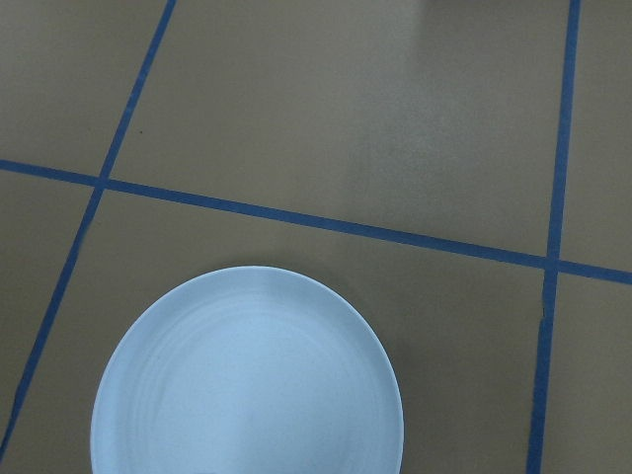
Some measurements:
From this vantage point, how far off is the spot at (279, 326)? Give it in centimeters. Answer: 37.0 centimeters
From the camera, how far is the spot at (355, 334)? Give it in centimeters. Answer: 35.2 centimeters
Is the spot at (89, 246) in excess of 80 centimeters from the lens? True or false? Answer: False
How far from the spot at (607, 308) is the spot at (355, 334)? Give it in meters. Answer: 0.200 meters
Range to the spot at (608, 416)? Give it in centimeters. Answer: 33.6 centimeters
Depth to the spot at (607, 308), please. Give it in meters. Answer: 0.357 meters
